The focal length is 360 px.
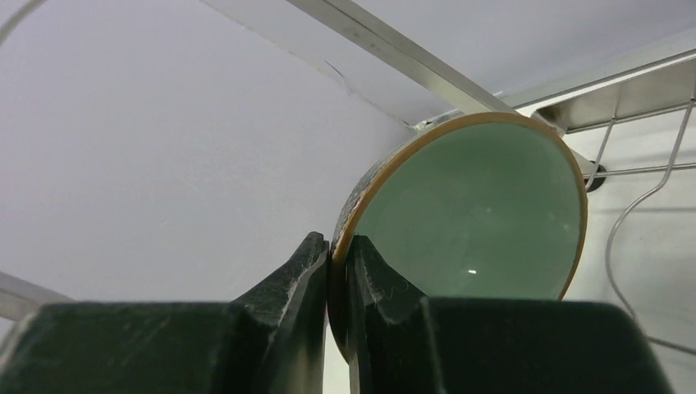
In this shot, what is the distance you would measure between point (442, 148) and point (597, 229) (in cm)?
16.8

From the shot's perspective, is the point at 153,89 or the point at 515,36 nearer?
the point at 515,36

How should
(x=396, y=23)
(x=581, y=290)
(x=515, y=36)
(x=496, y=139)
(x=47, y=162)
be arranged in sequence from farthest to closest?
(x=47, y=162) > (x=396, y=23) > (x=515, y=36) > (x=581, y=290) > (x=496, y=139)

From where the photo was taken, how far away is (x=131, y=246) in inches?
19.87

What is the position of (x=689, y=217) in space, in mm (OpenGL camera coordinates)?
(190, -11, -194)

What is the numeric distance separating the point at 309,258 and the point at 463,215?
88 mm

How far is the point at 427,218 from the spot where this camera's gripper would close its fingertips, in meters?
0.04

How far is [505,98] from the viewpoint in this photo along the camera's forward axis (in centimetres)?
41.8

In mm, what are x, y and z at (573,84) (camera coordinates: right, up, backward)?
(221, 108, -342)

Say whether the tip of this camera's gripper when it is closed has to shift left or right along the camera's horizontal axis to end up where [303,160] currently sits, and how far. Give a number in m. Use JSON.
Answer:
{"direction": "left", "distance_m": 0.066}

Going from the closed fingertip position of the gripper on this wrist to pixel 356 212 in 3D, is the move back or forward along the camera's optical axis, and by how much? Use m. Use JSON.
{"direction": "back", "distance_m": 0.035}

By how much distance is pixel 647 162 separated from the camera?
228 mm

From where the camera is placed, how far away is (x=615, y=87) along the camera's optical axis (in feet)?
0.64

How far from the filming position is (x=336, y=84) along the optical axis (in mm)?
600

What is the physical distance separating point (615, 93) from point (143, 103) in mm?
546

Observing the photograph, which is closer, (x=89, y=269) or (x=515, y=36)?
(x=515, y=36)

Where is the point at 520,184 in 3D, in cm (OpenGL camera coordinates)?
(7.6, 0.5, -15.4)

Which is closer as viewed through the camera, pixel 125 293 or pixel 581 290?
pixel 581 290

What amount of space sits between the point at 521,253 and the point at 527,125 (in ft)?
0.22

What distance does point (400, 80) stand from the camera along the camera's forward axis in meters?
0.52

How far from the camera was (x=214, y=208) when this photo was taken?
54.0 cm

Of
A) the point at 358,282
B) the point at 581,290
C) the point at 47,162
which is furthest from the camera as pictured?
the point at 47,162

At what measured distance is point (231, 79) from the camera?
54.6 cm

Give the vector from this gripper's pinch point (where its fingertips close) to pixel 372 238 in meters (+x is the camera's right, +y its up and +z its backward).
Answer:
(0.014, 0.001, -0.001)

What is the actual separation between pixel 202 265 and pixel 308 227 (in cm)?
17.2

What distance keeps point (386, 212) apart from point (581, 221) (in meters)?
0.08

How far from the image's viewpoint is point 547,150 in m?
0.14
